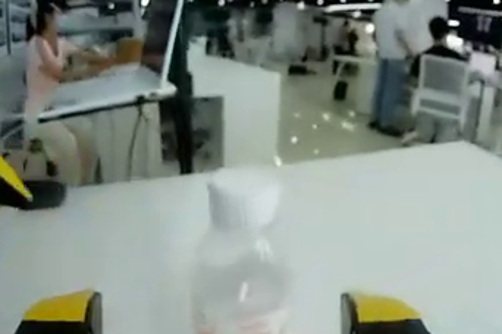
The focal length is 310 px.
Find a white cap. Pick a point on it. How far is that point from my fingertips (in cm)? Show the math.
Where the fingertips would meet: pixel (243, 287), depth: about 12.8 cm
White cap: pixel (242, 195), depth: about 13.5 cm
Forward = object depth - fingertip depth = 13.5 - 12.8 = 0.7 cm
Right of the fingertips: about 0.0 cm
Down from the fingertips: about -4.0 cm
Straight-line distance = sqrt(forward^2 + right^2 + down^2) = sqrt(0.7^2 + 0.0^2 + (-4.0)^2) = 4.1 cm
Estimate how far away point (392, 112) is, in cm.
292.6
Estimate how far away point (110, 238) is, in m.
0.378
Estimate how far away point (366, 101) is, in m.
3.779
